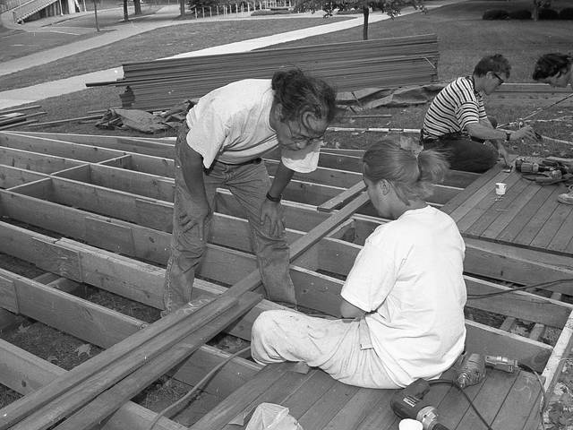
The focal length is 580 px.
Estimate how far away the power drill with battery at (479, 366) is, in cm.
286.7
